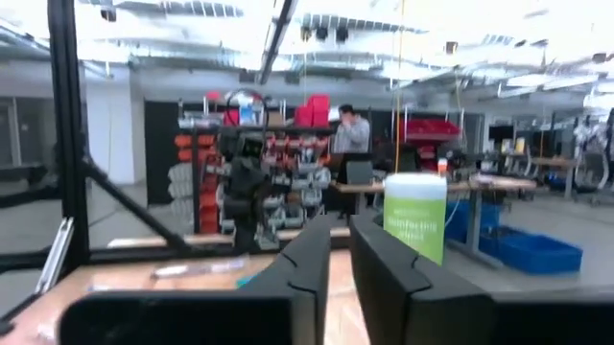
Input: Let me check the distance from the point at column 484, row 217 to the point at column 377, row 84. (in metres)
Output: Approximately 2.833 m
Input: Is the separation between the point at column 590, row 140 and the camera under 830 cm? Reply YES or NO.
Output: YES
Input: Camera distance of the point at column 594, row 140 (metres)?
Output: Approximately 5.167 m
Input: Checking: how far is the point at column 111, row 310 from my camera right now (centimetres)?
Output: Approximately 3.5 cm
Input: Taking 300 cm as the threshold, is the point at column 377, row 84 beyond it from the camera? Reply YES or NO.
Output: YES
